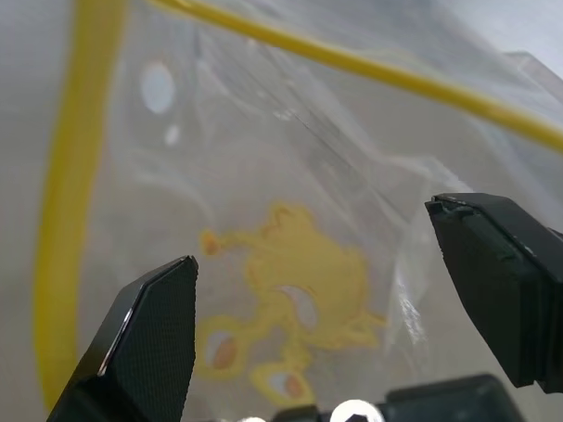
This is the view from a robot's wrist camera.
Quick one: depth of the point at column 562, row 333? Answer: 62 mm.
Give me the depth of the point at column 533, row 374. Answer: 66 mm.
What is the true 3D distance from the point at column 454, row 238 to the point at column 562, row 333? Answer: 26 mm.
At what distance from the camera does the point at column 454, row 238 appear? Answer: 83 mm.
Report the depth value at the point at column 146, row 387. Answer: 71 mm.
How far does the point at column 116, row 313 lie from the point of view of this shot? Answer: 73 mm.
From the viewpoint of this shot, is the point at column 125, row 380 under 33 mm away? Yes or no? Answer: No.
